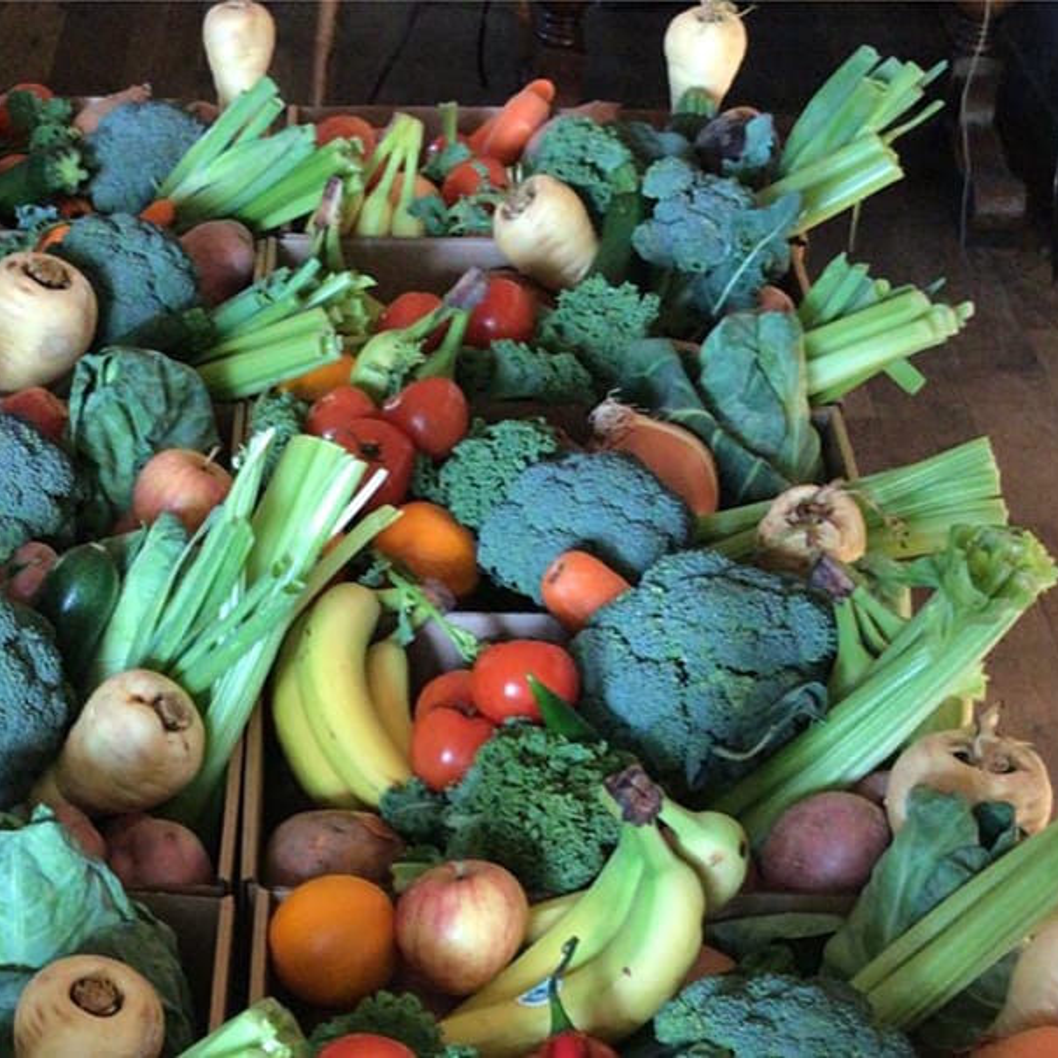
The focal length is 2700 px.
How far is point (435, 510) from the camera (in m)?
1.758
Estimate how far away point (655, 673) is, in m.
1.578
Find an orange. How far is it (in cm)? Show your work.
Position in the image: (333, 941)
Opposite edges: (309, 1002), (359, 878)
Apparent span = sqrt((359 - 309)^2 + (1002 - 878)^2) = 134 px
Actual span: about 7.3 cm
Distance from the camera = focal length * actual span / apparent span = 2700 * 7.3 / 134 = 147.1 cm
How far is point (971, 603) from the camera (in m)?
1.531
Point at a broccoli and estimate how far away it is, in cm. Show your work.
Position in the image: (705, 666)
Opposite edges: (578, 701), (834, 631)
Apparent span = sqrt((834 - 578)^2 + (701 - 631)^2) = 265 px
Actual span: about 15.6 cm
Distance from the camera = focal length * actual span / apparent span = 2700 * 15.6 / 265 = 158.9 cm
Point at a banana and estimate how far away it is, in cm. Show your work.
Position in the image: (347, 692)
Opposite edges: (326, 591), (368, 806)
Apparent span = sqrt((368 - 326)^2 + (806 - 591)^2) = 219 px
Actual span: about 13.3 cm
Distance from the camera = focal length * actual span / apparent span = 2700 * 13.3 / 219 = 164.0 cm
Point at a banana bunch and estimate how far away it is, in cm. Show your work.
Position in the image: (342, 701)
Opposite edges: (335, 585), (351, 806)
Apparent span = sqrt((351 - 335)^2 + (806 - 585)^2) = 222 px
Actual span: about 13.4 cm
Distance from the camera = focal length * actual span / apparent span = 2700 * 13.4 / 222 = 163.0 cm
